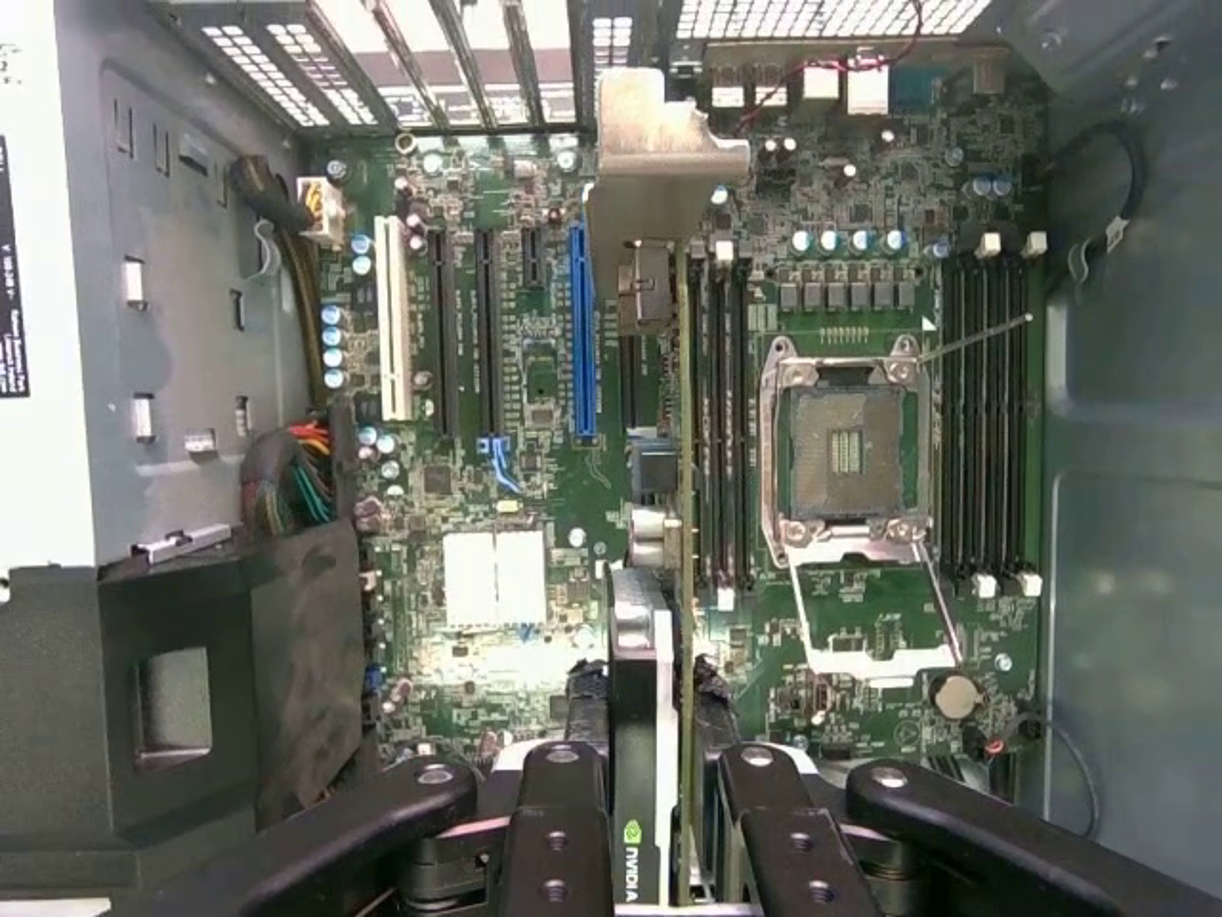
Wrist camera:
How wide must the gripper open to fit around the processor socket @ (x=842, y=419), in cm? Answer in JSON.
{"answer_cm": 7.6}
